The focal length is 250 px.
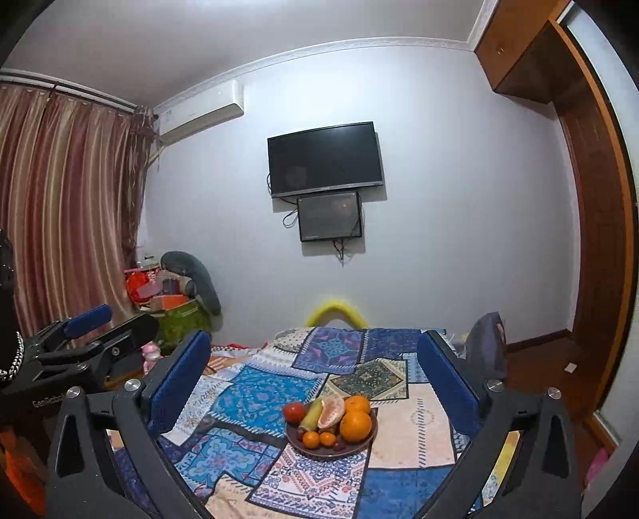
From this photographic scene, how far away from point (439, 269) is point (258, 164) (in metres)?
1.432

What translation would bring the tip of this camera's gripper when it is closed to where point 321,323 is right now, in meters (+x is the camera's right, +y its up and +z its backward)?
(0.062, -0.364, -1.522)

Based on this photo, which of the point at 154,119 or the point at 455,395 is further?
the point at 154,119

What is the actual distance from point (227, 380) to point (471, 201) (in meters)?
1.661

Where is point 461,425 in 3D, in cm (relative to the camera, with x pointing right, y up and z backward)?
(6.0, -6.5, -7.0)

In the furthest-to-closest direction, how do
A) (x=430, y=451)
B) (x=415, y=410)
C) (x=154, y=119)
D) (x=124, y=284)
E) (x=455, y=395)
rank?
(x=154, y=119) → (x=124, y=284) → (x=415, y=410) → (x=430, y=451) → (x=455, y=395)

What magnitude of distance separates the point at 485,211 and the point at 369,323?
1.109 m

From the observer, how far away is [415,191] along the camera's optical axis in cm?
143.2

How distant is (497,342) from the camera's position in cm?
117.1

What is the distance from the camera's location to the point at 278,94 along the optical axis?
1541mm

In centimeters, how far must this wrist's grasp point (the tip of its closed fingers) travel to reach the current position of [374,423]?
43.9

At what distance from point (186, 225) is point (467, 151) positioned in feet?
7.203

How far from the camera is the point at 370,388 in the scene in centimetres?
58.9

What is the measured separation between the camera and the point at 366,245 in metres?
1.547

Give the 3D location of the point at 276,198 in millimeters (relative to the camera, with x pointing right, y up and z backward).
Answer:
(-246, 455, -1648)

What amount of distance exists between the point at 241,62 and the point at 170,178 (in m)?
1.196

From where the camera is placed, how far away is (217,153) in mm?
1710

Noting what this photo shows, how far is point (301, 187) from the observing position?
4.995ft

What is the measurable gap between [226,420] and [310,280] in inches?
48.09

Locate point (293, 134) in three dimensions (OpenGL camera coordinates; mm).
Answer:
(-125, 875, -1493)

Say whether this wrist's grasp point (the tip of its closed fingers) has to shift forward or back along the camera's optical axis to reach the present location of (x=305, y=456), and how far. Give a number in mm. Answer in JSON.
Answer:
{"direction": "forward", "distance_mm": 244}

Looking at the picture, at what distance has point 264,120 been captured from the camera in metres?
1.592

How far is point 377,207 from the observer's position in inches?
59.10

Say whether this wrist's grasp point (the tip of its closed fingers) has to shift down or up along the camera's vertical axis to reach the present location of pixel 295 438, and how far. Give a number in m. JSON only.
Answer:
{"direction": "down", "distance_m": 0.322}

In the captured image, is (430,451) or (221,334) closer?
(430,451)

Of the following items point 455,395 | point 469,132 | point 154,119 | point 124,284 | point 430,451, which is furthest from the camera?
point 154,119

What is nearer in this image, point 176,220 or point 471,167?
point 471,167
